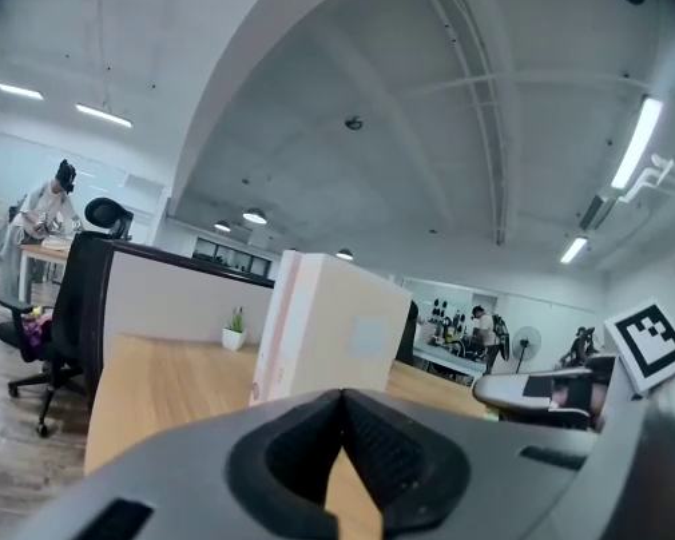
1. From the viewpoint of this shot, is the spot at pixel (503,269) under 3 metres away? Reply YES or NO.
NO.
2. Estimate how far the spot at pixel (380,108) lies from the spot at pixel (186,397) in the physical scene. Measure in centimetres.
331.5 centimetres.
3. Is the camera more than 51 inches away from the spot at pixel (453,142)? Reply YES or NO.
YES.
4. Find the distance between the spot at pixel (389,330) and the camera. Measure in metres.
0.353 metres.
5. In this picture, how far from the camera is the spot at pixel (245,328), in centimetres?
67.5 centimetres.
